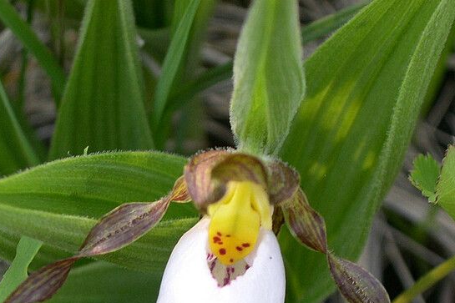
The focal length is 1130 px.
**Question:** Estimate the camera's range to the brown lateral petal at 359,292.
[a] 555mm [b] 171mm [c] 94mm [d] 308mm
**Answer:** b

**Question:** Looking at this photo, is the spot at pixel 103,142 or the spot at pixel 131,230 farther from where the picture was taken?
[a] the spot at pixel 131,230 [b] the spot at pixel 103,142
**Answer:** b

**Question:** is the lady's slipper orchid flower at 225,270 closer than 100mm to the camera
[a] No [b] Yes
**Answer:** a

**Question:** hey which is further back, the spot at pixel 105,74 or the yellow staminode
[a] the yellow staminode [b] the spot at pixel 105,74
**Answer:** b

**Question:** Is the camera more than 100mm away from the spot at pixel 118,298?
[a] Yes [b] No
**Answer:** a

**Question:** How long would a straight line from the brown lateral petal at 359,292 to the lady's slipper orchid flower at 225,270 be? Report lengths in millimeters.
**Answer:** 22mm.

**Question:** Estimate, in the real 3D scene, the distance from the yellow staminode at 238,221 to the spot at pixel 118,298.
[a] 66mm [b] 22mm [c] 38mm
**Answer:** c

